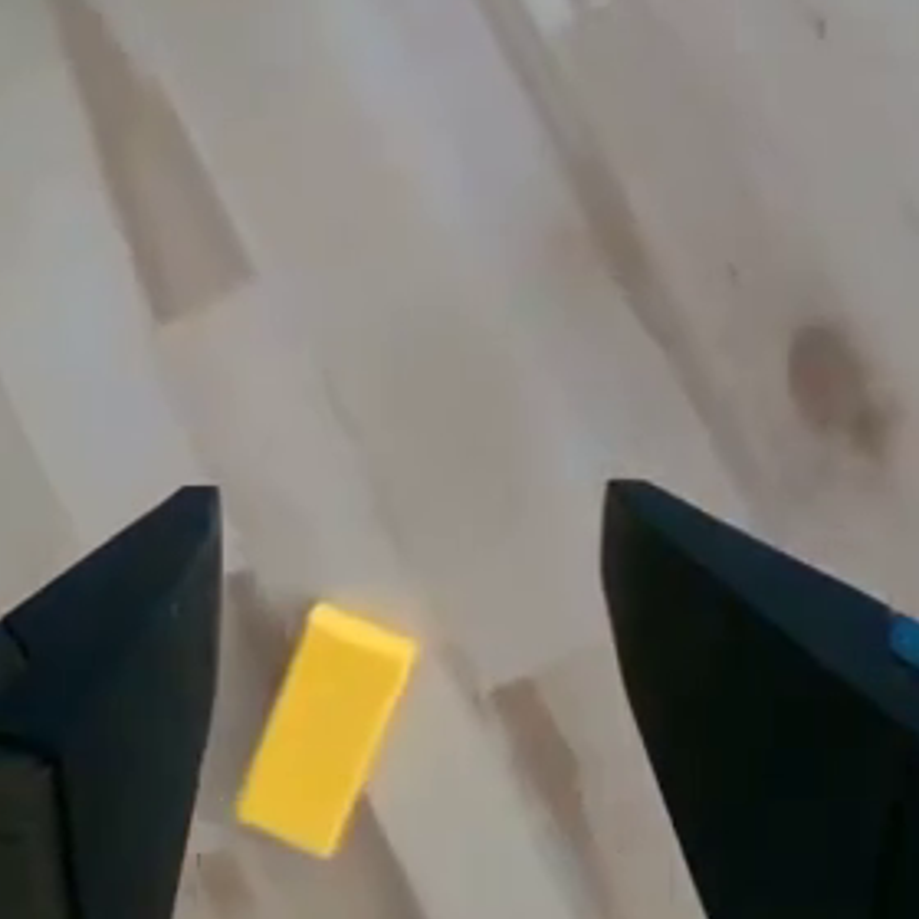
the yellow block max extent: 6.3cm
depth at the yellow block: 27.7cm
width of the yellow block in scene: 2.8cm
